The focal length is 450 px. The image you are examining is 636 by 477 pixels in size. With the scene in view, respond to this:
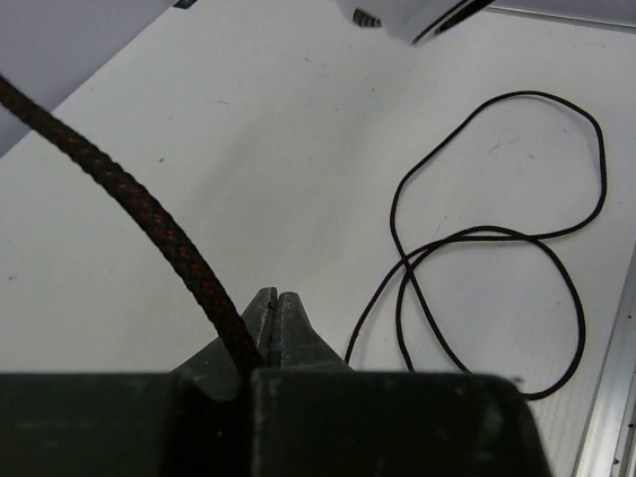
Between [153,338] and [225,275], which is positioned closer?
[153,338]

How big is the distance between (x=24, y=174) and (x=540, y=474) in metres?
0.644

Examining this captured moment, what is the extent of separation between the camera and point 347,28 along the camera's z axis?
0.619 metres

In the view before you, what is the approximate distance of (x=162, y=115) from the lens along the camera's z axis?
1.861 ft

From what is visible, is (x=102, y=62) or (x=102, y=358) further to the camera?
(x=102, y=62)

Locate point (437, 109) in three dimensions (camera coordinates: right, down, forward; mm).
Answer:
(135, -146, 514)

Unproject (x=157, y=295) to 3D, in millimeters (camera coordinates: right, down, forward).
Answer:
(-155, 55, 420)

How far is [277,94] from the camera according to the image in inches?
22.14

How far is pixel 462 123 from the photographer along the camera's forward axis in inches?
19.44

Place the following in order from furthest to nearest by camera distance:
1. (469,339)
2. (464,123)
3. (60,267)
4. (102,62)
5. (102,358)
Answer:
(102,62), (464,123), (60,267), (102,358), (469,339)

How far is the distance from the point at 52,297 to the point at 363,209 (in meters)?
0.327

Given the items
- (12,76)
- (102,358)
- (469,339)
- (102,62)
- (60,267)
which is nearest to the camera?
(469,339)

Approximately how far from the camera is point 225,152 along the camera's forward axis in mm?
516

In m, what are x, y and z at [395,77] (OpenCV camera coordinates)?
(0.095, -0.197, 0.553)

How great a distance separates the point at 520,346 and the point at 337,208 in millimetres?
207

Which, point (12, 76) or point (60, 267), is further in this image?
point (12, 76)

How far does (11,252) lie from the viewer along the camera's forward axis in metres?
0.470

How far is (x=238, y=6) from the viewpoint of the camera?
0.689 m

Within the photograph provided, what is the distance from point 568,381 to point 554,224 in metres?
0.145

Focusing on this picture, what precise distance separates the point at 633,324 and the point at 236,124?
0.445 metres

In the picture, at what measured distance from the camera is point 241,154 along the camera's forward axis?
1.676ft

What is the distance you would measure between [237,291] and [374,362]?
0.464 ft

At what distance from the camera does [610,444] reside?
31.4cm
